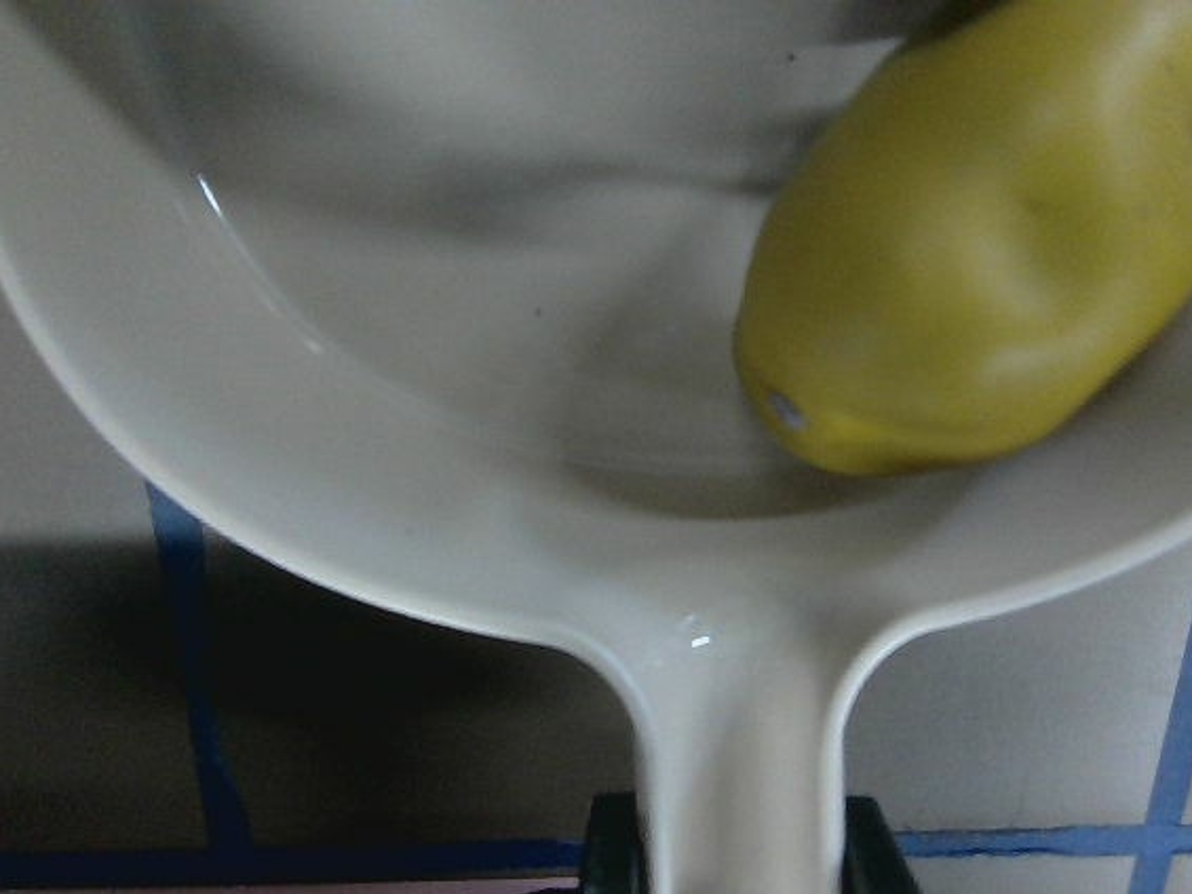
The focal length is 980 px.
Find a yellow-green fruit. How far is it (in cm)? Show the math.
Pixel: (1022, 199)
Edge pixels: (860, 92), (1148, 339)
Size in the image = √((1148 − 860)² + (339 − 92)²) = 379 px
Real size ≈ 6.0 cm
Distance from the camera = focal length × real size ÷ size in the image = 980 × 6.0 ÷ 379 = 15.5 cm
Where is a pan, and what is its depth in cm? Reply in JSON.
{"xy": [385, 268], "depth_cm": 18.8}
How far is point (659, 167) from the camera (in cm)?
18.3
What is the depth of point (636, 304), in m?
0.191
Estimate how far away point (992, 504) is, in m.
0.163
